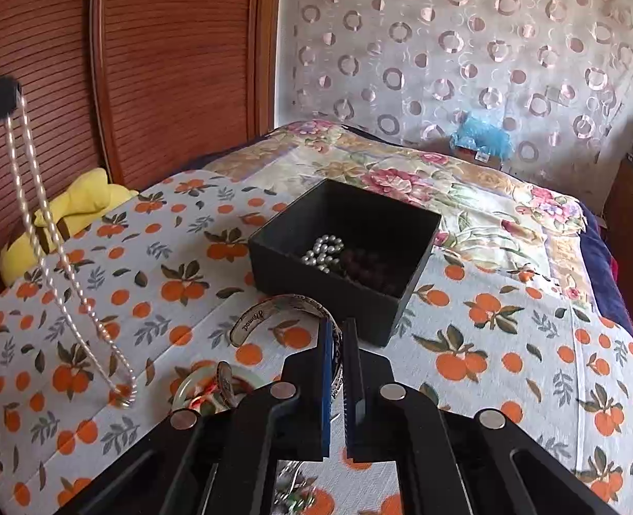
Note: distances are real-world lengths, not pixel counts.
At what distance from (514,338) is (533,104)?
1917 mm

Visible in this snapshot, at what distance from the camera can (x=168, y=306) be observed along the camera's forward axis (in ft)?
0.863

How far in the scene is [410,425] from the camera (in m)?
0.065

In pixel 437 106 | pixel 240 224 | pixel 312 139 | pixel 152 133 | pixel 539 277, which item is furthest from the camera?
pixel 437 106

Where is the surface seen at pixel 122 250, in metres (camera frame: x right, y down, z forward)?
(-0.227, -0.006, 0.320)

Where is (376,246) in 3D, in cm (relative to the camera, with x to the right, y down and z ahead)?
(6.1, -1.1, 32.0)

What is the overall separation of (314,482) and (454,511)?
15.3cm

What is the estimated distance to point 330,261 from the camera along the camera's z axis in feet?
0.977

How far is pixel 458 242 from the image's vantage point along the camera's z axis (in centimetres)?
82.3

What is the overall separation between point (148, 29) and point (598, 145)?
2.327 m

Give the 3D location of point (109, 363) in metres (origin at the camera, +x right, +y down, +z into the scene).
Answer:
(-0.172, 0.088, 0.211)

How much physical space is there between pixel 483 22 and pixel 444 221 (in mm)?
1445

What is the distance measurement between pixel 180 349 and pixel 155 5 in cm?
100.8

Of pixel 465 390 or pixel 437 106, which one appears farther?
pixel 437 106

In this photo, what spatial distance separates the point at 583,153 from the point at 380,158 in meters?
1.394

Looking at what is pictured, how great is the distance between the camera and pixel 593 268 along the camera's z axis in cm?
75.2

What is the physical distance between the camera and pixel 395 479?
15.9 cm

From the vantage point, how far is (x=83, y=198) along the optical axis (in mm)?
538

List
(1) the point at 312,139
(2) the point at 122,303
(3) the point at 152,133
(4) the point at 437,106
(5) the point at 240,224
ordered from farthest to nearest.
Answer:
(4) the point at 437,106
(1) the point at 312,139
(3) the point at 152,133
(5) the point at 240,224
(2) the point at 122,303

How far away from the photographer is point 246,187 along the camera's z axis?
42.8 cm

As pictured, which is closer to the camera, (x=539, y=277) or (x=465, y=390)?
(x=465, y=390)

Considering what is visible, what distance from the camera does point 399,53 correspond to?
1.653m

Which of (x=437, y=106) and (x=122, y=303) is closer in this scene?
(x=122, y=303)
